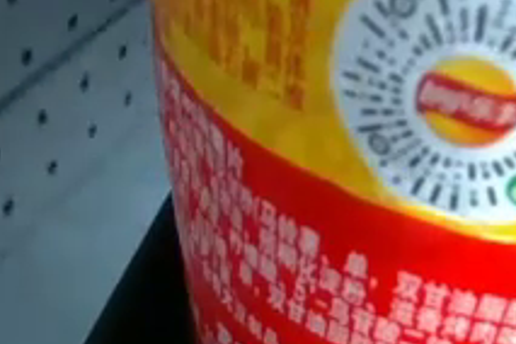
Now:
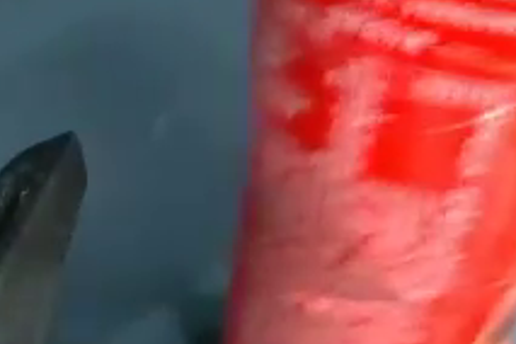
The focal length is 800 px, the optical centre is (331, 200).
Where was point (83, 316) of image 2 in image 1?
out of view
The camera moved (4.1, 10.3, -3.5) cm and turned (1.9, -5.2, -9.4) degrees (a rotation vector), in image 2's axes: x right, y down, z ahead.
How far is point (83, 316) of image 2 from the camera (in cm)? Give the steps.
Same point in image 1: out of view, so can't triangulate
Estimated depth ~ 22.3 cm
